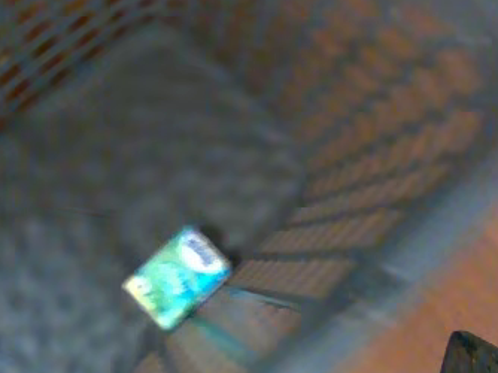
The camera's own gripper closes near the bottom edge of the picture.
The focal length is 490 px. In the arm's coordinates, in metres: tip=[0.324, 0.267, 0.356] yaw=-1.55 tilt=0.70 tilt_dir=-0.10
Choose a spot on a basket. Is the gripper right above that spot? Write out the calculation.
Basket: pixel (32, 93)
Going straight down, the gripper lands at: (166, 322)
Gap right in the picture ≈ -0.121 m
Gap up in the picture ≈ 0.190 m
Picture right, in the arm's axes = (cos(yaw), sin(yaw)) = (cos(-1.55), sin(-1.55)) = (0.021, -1.000)
Picture up, in the arm's axes = (-sin(yaw), cos(yaw)) = (1.000, 0.021)
Move = gap right × picture right + gap up × picture up = -0.121 × (0.021, -1.000) + 0.190 × (1.000, 0.021) = (0.187, 0.125) m
New position = tip + move = (0.324, 0.267) + (0.187, 0.125) = (0.511, 0.392) m
Length of the move = √(0.187² + 0.125²) = 0.225 m
Lined up (within 0.02 m)? 0.225 ≥ 0.02, so no
